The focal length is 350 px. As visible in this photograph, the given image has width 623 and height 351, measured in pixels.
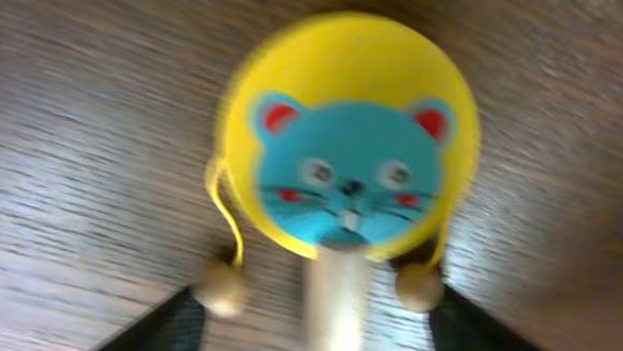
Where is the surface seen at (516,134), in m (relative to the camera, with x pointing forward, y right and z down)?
(0.076, 0.046, -0.009)

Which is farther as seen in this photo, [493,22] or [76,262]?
[76,262]

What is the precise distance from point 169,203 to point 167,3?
46mm

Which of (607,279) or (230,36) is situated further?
(607,279)

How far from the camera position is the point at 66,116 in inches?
3.14

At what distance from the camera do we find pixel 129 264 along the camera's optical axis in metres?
0.098

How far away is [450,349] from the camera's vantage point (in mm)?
80

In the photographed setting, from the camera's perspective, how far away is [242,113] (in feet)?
0.213

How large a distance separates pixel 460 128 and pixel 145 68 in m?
0.066

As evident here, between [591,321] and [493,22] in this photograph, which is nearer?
[493,22]

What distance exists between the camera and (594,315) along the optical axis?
0.317ft

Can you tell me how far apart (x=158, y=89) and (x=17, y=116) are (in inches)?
1.38

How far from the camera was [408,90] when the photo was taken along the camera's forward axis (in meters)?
0.063

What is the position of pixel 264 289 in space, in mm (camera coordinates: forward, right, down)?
(99, -14, 33)

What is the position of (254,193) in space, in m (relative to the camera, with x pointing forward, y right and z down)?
(0.070, -0.012, 0.004)

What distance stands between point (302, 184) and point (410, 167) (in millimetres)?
21

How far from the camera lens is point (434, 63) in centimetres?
6.2

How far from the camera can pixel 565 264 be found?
0.090 metres

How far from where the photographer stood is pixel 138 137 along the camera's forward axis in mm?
81
